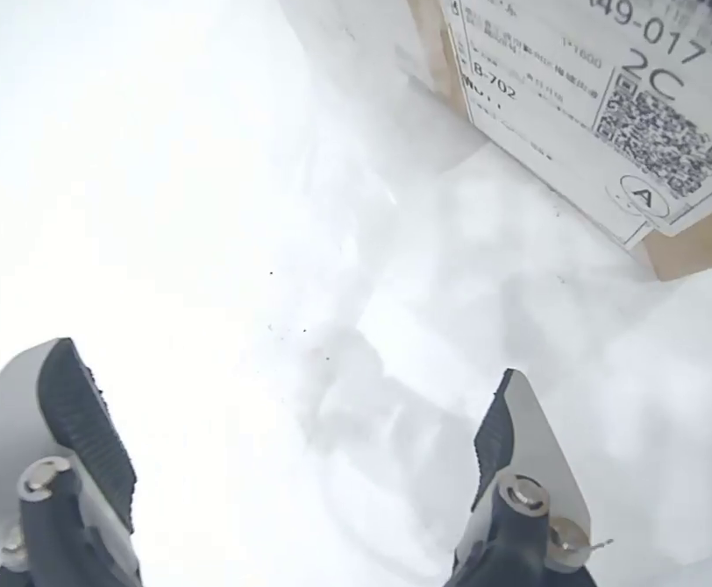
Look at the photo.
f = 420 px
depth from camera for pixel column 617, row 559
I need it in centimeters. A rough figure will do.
16 centimeters
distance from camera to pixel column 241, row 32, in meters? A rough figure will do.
0.22 meters
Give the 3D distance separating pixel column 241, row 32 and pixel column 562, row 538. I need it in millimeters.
252 millimeters
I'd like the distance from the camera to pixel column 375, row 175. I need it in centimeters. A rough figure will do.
20 centimeters
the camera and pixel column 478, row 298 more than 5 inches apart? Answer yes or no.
yes
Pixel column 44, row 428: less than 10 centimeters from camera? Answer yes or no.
yes
